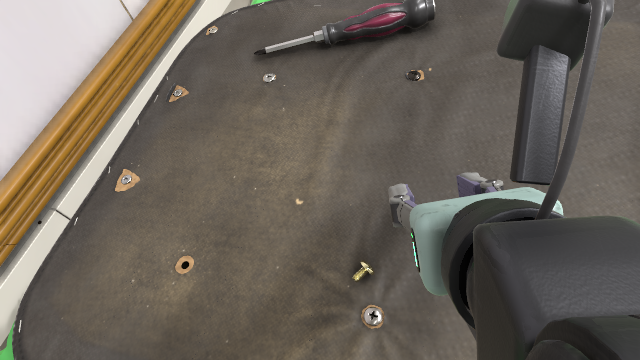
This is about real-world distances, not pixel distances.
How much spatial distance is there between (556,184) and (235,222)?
0.26 m

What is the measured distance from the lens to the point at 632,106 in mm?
328

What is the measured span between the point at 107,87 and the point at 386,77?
351 mm

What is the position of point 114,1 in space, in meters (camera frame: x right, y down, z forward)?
(-0.260, -0.226, 0.505)

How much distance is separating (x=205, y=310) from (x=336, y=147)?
0.17m

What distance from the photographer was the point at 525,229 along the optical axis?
10.0 centimetres

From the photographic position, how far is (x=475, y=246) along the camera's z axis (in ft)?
0.35

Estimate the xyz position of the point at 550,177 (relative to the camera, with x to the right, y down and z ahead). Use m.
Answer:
(0.070, -0.001, 0.121)

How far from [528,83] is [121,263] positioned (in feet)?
1.06

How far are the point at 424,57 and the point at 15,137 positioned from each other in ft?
1.42

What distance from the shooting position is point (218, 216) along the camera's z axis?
1.109 feet

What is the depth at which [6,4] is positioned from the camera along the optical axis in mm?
391

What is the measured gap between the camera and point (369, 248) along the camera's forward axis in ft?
0.98

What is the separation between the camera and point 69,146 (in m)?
0.46

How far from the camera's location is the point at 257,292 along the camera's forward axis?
0.30 metres

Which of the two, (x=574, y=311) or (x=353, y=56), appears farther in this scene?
(x=353, y=56)

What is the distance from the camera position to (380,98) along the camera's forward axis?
379mm

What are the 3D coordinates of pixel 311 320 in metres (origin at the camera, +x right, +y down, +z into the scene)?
(-0.006, 0.098, 0.278)

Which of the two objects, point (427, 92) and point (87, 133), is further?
point (87, 133)

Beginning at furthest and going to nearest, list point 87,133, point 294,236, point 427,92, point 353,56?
point 87,133, point 353,56, point 427,92, point 294,236

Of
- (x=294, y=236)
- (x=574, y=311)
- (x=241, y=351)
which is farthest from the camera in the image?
(x=294, y=236)

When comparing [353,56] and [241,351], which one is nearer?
[241,351]

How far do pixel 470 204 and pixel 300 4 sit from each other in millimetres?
408
